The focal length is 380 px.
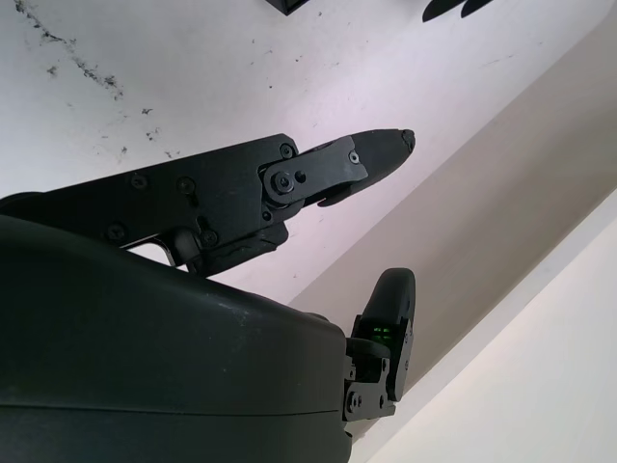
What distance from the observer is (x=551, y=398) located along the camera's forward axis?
26.32 inches

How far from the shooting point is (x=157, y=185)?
0.253 feet

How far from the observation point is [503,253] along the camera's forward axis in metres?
0.716

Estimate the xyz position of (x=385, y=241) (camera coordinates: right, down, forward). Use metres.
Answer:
(0.125, 0.016, 0.695)

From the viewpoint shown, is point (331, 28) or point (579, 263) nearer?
point (331, 28)

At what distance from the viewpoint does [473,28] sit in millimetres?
436

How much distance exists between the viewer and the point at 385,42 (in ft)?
1.130

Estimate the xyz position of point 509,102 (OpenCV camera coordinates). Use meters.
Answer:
(0.372, -0.251, 0.726)

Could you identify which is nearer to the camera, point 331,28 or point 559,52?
point 331,28

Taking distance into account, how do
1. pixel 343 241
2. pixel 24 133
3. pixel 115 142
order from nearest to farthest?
pixel 24 133
pixel 115 142
pixel 343 241

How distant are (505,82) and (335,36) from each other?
1.516 feet

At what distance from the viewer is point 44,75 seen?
0.183 meters

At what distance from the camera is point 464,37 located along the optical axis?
0.435m

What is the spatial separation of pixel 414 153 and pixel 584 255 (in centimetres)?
38.6

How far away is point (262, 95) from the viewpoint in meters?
0.288

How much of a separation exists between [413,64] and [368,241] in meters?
0.348

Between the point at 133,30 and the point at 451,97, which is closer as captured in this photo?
the point at 133,30

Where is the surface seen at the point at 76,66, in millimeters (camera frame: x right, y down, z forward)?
(-121, -84, 189)

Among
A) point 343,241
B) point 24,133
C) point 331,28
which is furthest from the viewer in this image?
point 343,241

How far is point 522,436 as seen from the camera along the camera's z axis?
0.662 m

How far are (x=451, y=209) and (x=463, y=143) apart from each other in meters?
0.125

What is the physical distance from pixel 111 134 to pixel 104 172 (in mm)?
27

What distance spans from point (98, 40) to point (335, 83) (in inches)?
7.78
